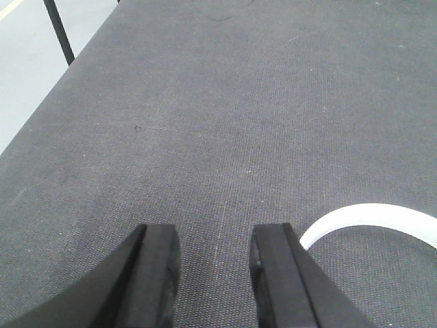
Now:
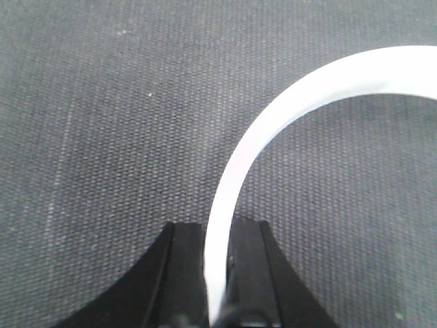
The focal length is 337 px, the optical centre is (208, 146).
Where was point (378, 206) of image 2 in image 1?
[379, 269]
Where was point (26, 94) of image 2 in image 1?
[205, 195]
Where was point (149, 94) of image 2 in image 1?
[262, 201]
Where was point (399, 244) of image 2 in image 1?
[390, 290]
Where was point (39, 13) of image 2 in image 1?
[210, 159]
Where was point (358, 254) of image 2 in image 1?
[369, 291]
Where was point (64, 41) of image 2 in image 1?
[222, 172]
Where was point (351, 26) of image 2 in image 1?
[363, 180]
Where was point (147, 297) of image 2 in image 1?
on the gripper
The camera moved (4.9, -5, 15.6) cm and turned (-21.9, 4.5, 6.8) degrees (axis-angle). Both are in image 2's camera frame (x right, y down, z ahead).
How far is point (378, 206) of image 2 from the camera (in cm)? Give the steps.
Same point in image 1: (379, 269)
Lens distortion: small
With the camera's turn undone = (379, 269) rotated by (21.9, -4.5, -6.8) degrees = (344, 116)
Shift in y = 116 − 206 = -90 px
Pixels from centre = 116 − 146 = -30 px
Depth = (focal length × move down − pixels from centre × move ahead) ÷ shift = (337 × (-5) − (-30) × 15.6) ÷ (-90) = (-1685 − (-468)) ÷ (-90) = -1217 ÷ (-90) = 13.5 cm
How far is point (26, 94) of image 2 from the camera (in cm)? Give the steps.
Same point in image 1: (205, 195)
Lens distortion: small
With the camera's turn undone = (205, 195) rotated by (21.9, -4.5, -6.8) degrees = (176, 66)
Shift in x = 176 − 26 = 150 px
Pixels from centre = 176 − 208 = -32 px
Depth = (focal length × move right − pixels from centre × move ahead) ÷ shift = (337 × 4.9 − (-32) × 15.6) ÷ 150 = (1651.3 − (-499.2)) ÷ 150 = 2150.5 ÷ 150 = 14.3 cm
